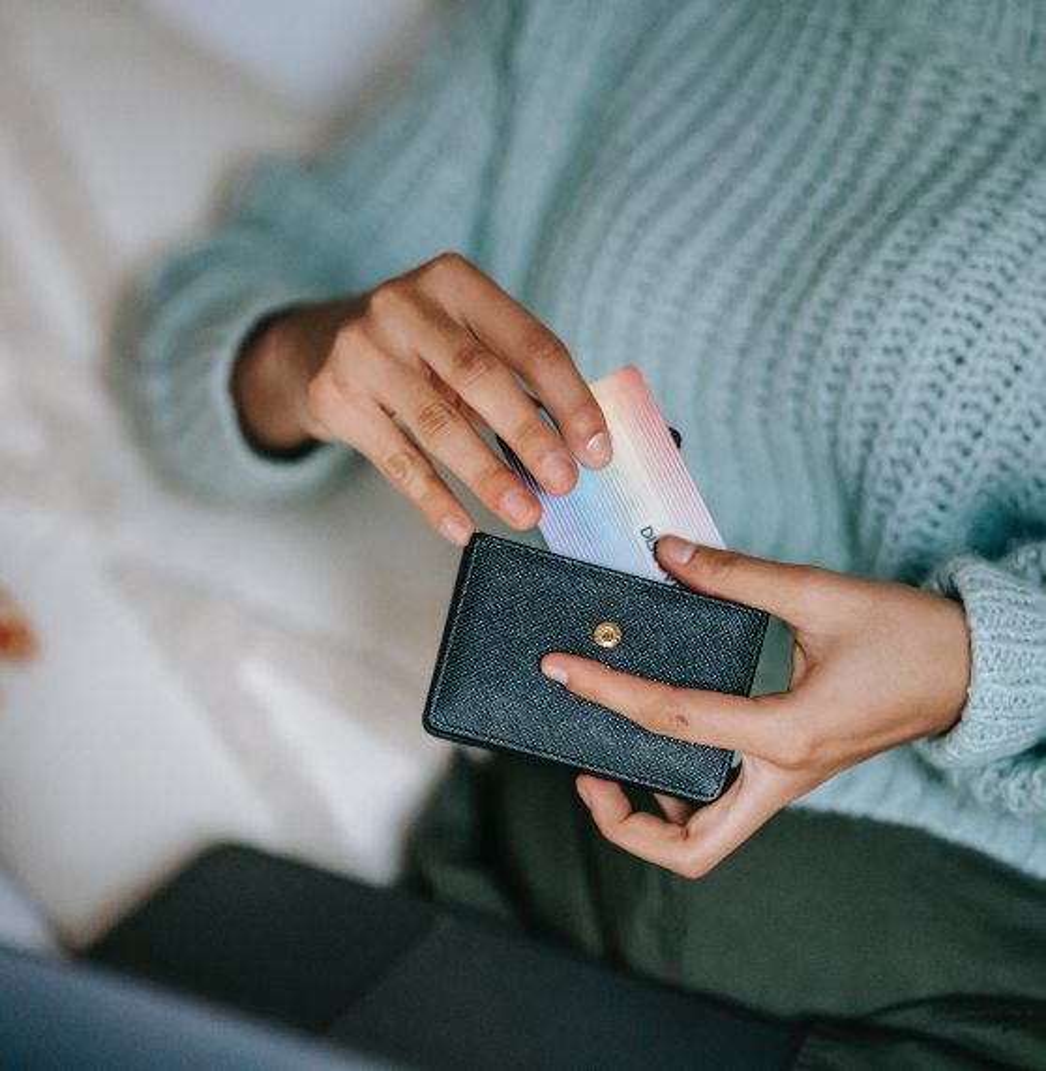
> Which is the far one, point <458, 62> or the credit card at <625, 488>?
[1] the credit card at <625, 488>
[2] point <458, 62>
[2]
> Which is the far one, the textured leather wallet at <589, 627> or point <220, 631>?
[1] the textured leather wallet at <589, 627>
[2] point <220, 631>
[2]
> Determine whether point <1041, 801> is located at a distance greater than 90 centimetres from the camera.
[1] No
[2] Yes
[1]
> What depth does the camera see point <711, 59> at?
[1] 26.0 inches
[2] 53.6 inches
[1]
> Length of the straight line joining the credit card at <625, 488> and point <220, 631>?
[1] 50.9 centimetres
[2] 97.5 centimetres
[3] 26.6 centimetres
[3]
